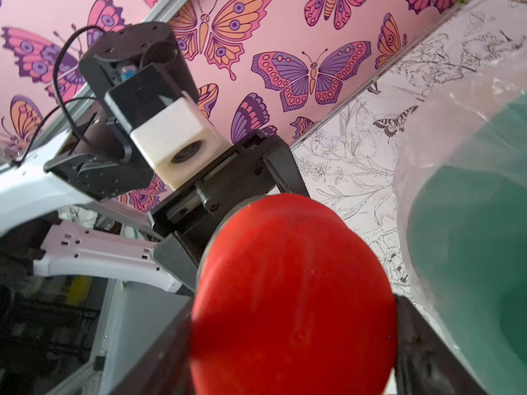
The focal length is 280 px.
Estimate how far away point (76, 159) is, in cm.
24.0
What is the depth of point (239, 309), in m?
0.080
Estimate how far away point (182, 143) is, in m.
0.127
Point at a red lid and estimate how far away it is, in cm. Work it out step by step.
Location: (293, 316)
Endpoints: (195, 300), (394, 300)
Size in pixels = 394 − 195 = 199 px
True size ≈ 6.2 cm
Depth = focal length × true size ÷ size in pixels = 280 × 6.2 ÷ 199 = 8.7 cm
